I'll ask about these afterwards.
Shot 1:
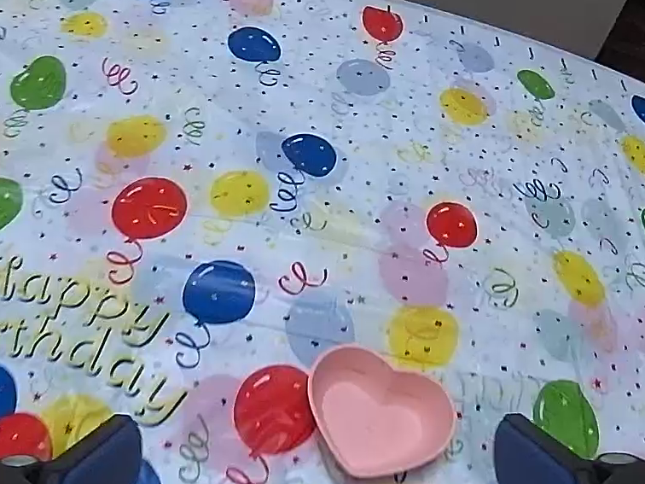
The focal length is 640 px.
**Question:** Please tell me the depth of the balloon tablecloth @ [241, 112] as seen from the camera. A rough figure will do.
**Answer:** I'd say 433 millimeters.

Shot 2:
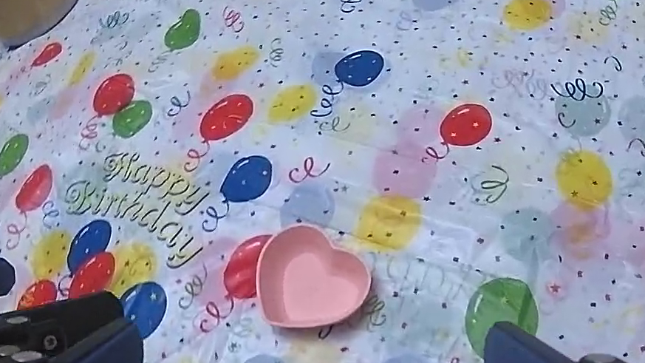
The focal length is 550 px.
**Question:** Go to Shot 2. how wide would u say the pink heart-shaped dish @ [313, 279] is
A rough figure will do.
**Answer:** Looks like 70 millimeters.

